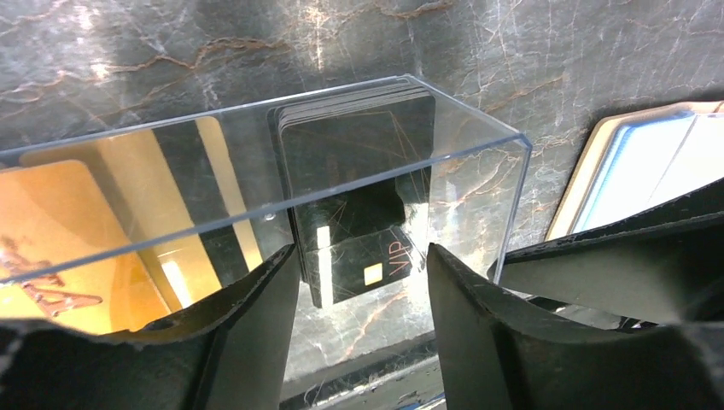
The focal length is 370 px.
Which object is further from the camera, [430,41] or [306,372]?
[306,372]

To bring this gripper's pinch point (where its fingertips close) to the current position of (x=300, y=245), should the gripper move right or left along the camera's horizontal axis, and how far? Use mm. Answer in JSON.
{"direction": "left", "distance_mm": 23}

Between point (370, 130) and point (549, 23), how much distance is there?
102mm

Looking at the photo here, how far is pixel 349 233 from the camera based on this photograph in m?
0.139

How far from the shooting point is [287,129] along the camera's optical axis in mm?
117

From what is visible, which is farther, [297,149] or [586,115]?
[586,115]

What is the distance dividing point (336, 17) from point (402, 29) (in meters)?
0.025

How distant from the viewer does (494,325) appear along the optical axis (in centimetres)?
7.3

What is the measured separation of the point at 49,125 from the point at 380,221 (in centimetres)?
10.7

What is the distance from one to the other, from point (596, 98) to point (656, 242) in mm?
114

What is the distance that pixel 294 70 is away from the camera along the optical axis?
0.125 m

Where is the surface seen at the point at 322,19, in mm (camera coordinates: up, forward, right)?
(61, 120, -15)

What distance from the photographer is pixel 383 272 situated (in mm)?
156

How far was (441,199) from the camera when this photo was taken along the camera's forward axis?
190 millimetres

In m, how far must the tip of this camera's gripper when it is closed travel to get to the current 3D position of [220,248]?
0.058

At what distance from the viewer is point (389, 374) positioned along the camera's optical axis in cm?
27.1

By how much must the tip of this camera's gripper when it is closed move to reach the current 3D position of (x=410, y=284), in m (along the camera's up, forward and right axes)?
(-0.027, 0.070, 0.027)

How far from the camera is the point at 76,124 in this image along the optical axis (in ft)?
0.358

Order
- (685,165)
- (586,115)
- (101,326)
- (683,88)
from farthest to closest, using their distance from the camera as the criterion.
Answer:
(685,165) → (683,88) → (586,115) → (101,326)

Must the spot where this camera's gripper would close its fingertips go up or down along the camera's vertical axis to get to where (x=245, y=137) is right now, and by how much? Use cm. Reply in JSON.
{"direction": "up", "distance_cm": 4.0}

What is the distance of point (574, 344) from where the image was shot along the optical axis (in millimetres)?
44

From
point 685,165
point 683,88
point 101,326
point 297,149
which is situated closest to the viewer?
point 297,149

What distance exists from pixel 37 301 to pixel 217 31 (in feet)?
0.343

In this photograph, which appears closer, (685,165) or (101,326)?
(101,326)

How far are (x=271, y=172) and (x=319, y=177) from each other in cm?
1.4

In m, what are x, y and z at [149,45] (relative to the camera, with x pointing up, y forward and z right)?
(0.046, 0.106, -0.063)

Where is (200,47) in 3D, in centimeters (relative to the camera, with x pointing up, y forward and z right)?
(4.8, 11.1, -5.1)
